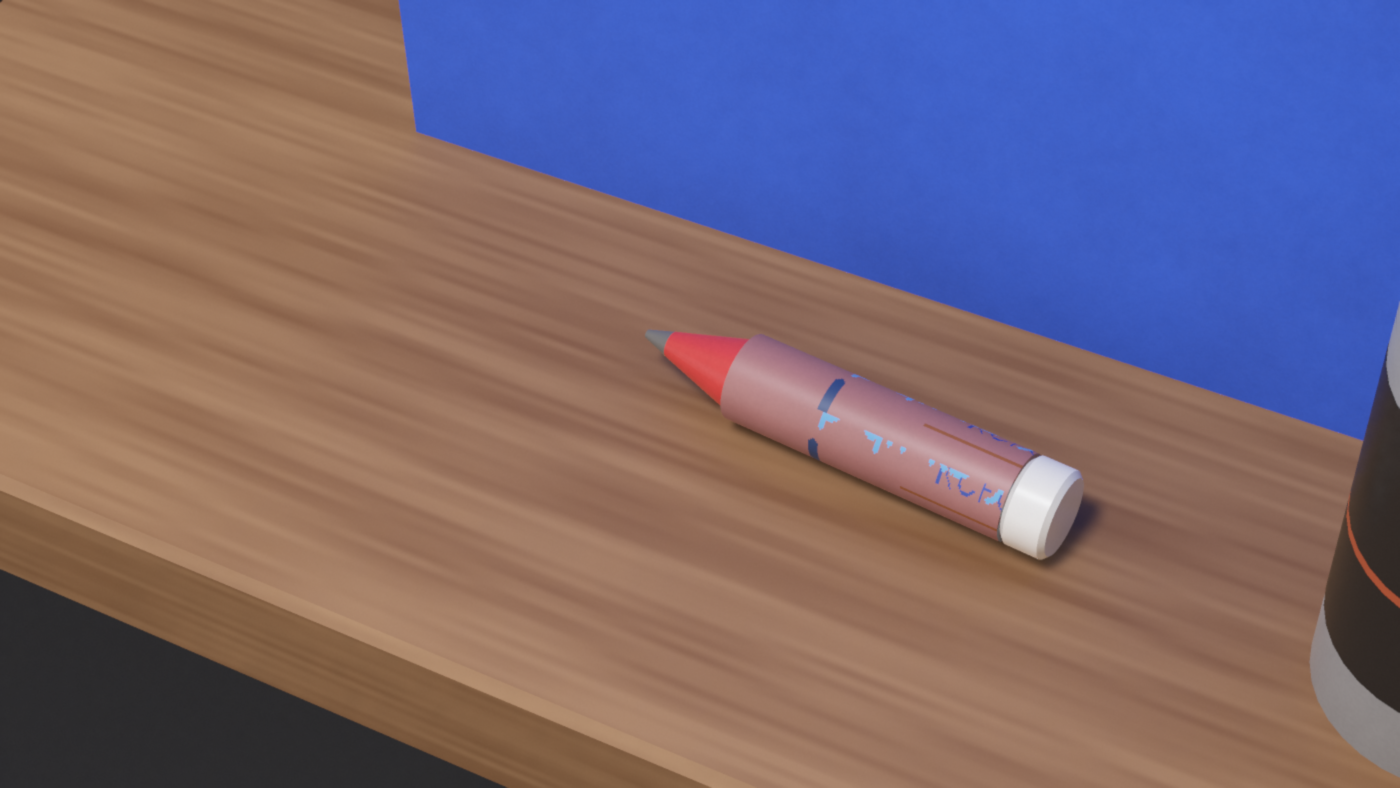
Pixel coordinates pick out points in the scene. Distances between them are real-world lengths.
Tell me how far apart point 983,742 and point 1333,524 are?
0.259ft

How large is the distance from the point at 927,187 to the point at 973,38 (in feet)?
0.122

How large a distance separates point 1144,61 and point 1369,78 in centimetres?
3.8

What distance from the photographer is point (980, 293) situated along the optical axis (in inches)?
18.28

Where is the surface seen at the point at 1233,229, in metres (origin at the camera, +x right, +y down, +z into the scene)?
(0.092, -0.028, 0.425)

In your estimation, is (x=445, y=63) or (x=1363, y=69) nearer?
(x=1363, y=69)

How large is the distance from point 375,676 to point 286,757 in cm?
104.0

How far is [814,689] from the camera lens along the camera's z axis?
408 mm

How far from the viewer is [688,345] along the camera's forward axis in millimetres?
448

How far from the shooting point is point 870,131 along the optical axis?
45.0 cm

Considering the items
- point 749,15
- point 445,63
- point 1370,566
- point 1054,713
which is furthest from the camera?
point 445,63

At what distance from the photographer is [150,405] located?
45.6 centimetres

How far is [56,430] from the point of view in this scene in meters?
0.453

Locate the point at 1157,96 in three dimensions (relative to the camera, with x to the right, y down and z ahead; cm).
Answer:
(7.7, -5.0, 41.4)

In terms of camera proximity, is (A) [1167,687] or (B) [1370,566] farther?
(A) [1167,687]

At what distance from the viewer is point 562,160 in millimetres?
494

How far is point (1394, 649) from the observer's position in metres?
0.377

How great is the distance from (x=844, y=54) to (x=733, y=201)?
0.049 meters

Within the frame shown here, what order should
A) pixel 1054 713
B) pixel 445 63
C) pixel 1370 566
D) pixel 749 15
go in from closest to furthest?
pixel 1370 566
pixel 1054 713
pixel 749 15
pixel 445 63

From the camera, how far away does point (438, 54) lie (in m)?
0.490

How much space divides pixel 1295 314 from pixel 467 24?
0.549ft

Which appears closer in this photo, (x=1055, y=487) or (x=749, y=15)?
(x=1055, y=487)

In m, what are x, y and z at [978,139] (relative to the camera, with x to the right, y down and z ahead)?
(0.049, -0.045, 0.439)
